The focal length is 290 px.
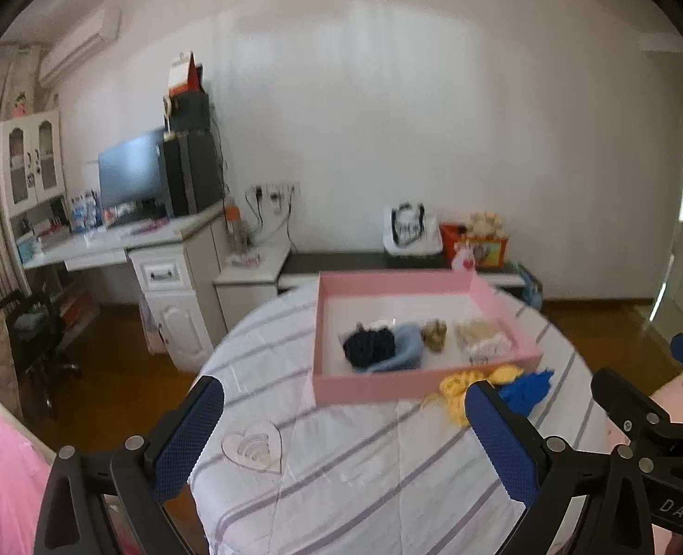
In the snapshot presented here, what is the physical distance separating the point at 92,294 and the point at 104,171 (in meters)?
1.20

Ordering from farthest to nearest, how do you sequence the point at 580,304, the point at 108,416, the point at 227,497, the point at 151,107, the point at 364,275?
the point at 580,304 → the point at 151,107 → the point at 108,416 → the point at 364,275 → the point at 227,497

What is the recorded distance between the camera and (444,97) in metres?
1.25

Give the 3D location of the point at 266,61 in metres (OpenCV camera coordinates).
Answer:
(-0.390, -1.146, 1.205)

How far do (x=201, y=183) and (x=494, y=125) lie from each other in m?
1.55

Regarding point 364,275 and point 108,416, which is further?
point 108,416

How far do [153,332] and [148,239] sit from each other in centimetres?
65.4

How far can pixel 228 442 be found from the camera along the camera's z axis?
0.29 m

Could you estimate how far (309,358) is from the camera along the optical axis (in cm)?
42.9

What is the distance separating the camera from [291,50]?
1.18m

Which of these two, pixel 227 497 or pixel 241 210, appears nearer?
pixel 227 497

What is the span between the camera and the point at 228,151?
4.709 ft

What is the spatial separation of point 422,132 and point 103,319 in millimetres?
2637

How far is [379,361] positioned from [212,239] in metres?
1.20

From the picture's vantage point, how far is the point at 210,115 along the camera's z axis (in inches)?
52.68

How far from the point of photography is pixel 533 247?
158.7 cm

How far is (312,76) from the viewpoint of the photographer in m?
1.25

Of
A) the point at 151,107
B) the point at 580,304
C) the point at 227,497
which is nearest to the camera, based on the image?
the point at 227,497

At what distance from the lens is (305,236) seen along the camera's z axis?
164.0 centimetres

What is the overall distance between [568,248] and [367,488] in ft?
6.77

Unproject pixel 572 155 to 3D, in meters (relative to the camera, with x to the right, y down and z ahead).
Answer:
(1.425, -0.792, 1.286)

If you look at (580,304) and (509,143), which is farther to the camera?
(580,304)

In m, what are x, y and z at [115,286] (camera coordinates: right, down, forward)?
(-1.830, 0.038, 1.862)
